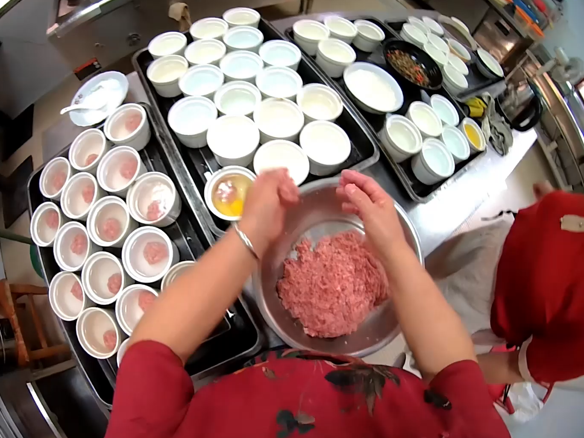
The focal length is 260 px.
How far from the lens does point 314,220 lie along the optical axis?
51.6 cm

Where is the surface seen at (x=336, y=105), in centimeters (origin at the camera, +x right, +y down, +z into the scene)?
(10.1, -24.5, 52.8)

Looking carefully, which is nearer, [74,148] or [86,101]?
[74,148]

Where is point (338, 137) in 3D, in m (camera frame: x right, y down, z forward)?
(0.095, -0.160, 0.499)

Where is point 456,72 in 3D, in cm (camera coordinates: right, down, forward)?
(55.1, -46.8, 63.2)

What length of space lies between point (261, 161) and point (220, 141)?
0.286ft

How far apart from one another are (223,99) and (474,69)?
1.018 metres

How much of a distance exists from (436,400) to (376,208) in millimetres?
244

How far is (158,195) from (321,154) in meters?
0.332

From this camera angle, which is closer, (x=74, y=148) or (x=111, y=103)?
(x=74, y=148)

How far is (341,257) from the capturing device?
1.528 feet

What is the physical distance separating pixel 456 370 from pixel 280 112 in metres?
0.527

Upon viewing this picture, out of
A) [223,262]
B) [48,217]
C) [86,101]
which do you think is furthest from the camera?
[86,101]

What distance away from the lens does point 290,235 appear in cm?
50.5

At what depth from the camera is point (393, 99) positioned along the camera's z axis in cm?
59.9

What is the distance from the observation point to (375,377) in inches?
9.60

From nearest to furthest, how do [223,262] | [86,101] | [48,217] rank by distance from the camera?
[223,262]
[48,217]
[86,101]

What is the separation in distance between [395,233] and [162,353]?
300 mm

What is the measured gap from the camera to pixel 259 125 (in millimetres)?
479

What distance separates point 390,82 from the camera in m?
0.601

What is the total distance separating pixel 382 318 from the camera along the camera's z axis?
479 millimetres

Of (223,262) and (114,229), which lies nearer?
(223,262)

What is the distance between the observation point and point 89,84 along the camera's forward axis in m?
0.468
